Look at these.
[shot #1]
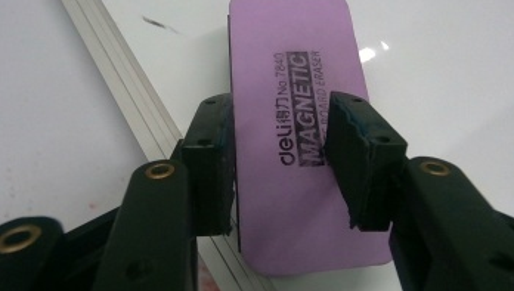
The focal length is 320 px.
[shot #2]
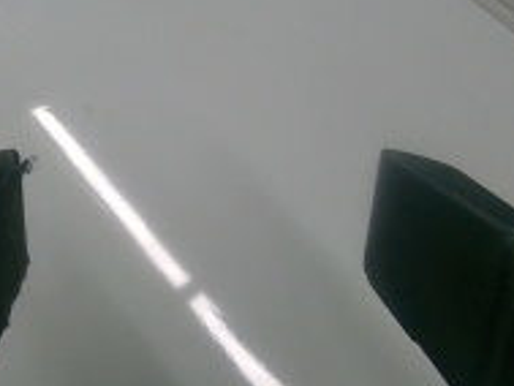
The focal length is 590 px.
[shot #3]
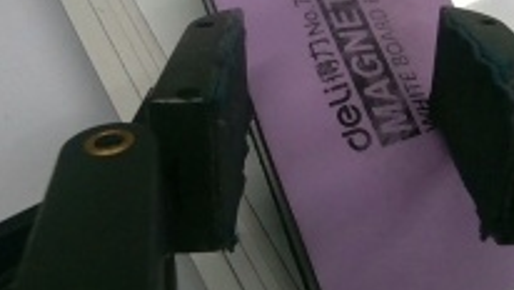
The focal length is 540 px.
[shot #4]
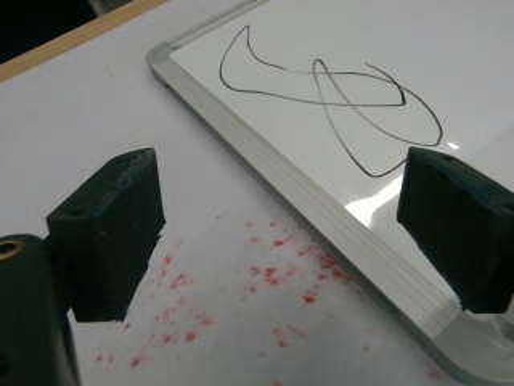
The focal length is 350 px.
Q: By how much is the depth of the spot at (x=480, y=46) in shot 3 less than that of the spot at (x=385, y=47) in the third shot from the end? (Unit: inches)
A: 5.9
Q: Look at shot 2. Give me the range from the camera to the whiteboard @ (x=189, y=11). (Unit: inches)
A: 8.4
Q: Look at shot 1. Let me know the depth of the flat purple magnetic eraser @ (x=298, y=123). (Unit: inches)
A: 4.6
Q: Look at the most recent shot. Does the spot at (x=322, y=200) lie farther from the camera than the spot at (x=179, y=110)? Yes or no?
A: no
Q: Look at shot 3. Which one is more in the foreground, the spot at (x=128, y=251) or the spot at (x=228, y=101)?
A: spot at (x=128, y=251)
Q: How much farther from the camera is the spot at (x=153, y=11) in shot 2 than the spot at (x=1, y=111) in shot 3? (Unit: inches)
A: 2.4
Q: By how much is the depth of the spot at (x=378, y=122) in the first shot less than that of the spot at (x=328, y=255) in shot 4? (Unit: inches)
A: 2.6
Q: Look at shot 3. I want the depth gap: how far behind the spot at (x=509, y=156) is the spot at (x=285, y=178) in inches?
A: 1.0
